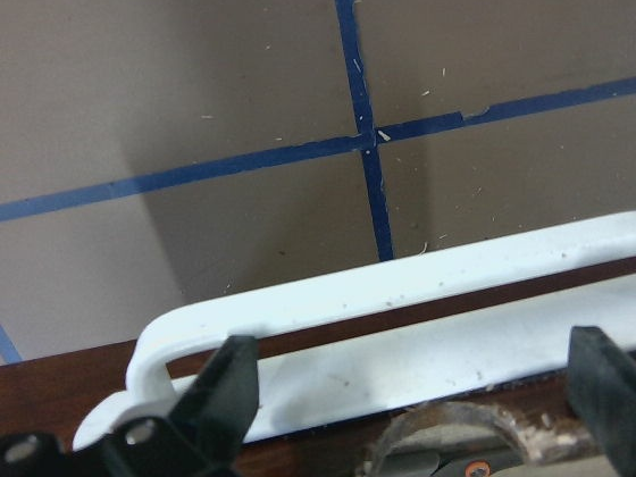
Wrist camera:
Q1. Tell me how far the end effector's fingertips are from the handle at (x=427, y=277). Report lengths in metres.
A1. 0.023 metres

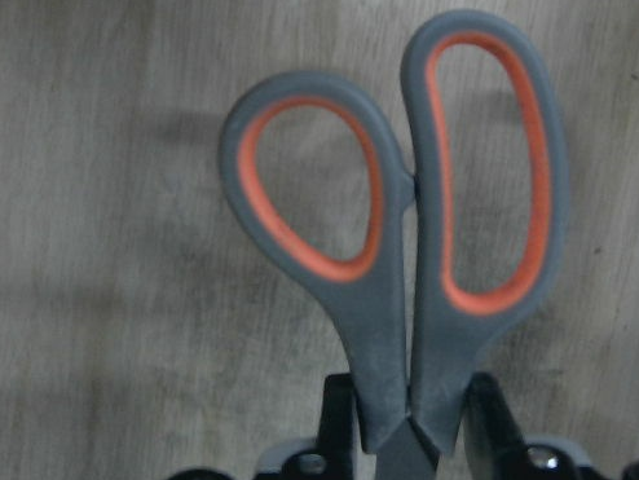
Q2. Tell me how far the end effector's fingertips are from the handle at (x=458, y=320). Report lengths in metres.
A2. 0.037 metres

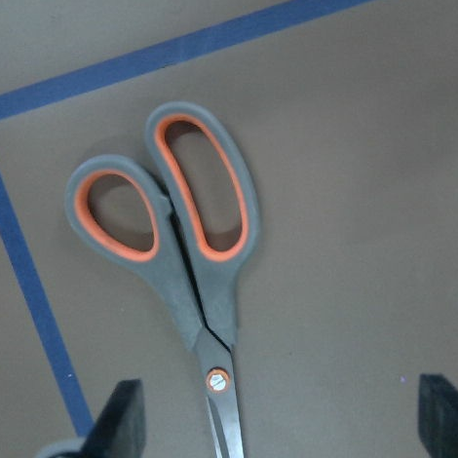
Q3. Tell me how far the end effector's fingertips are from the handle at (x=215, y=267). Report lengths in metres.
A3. 0.053 metres

